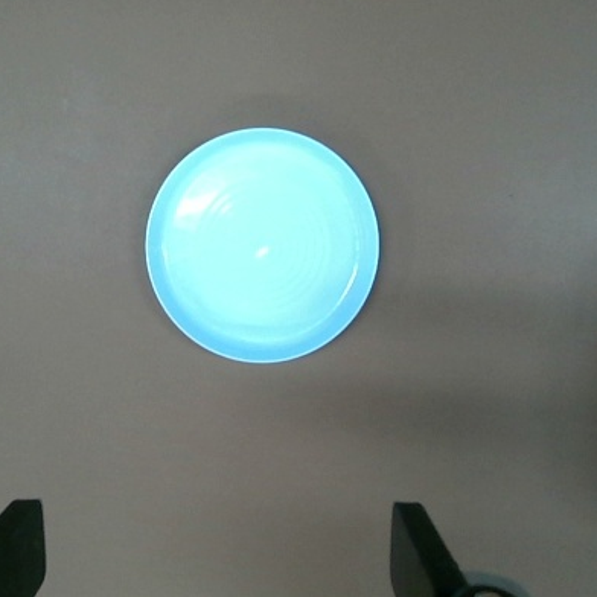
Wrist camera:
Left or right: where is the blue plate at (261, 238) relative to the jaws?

Right.

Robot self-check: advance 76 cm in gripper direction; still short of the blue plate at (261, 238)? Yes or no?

No.

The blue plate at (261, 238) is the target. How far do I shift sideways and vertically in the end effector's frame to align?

Right 1.5 cm, up 9.5 cm.

